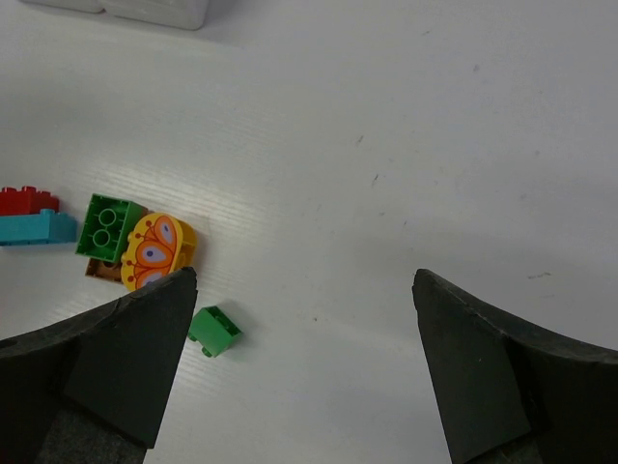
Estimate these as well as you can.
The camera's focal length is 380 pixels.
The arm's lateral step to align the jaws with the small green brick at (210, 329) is 71 mm left.
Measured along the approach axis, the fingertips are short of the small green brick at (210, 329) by 37 mm.
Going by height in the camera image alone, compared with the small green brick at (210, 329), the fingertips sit higher.
